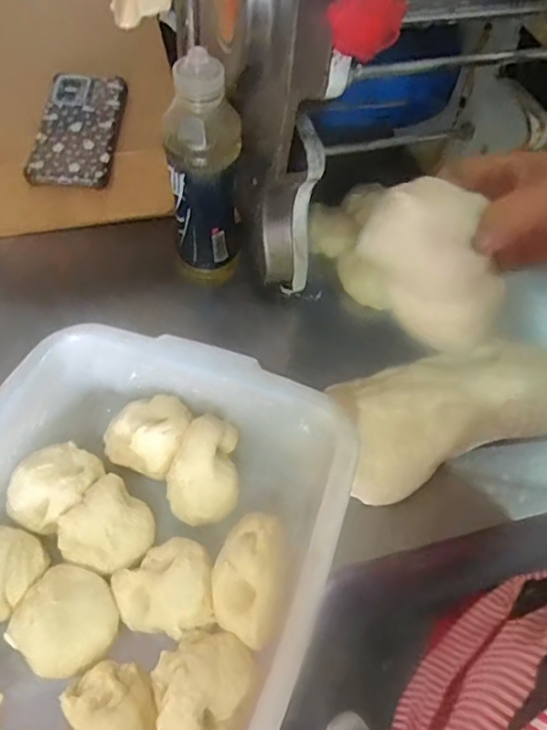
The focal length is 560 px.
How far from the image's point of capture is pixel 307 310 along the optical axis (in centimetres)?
61.2

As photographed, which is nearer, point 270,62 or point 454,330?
point 454,330

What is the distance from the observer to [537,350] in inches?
21.01

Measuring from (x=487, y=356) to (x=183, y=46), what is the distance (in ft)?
1.54

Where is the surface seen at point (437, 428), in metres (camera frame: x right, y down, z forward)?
(0.139, 0.054, 0.474)

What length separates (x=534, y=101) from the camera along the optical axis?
0.50 m

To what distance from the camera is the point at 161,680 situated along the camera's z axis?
36.9cm

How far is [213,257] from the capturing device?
0.57 m

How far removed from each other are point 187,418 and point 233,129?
0.25 meters

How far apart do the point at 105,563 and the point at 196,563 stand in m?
0.07

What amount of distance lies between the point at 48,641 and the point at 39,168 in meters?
0.42

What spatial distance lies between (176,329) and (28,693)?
345mm

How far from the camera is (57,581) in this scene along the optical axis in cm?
40.0

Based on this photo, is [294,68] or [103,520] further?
[103,520]

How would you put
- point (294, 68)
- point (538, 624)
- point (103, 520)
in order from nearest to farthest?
1. point (538, 624)
2. point (294, 68)
3. point (103, 520)

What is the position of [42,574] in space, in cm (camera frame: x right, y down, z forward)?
(-16.9, 15.3, 41.1)

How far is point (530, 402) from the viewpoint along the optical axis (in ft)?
1.59

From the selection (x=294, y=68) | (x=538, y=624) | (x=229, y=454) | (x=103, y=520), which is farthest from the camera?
(x=229, y=454)

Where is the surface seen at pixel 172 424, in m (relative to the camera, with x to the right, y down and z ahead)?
(-0.081, 0.048, 0.452)

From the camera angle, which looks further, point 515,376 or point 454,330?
point 515,376

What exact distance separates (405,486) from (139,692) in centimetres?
25.1

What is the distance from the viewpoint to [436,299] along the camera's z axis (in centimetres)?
32.6

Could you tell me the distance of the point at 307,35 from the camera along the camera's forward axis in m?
0.35
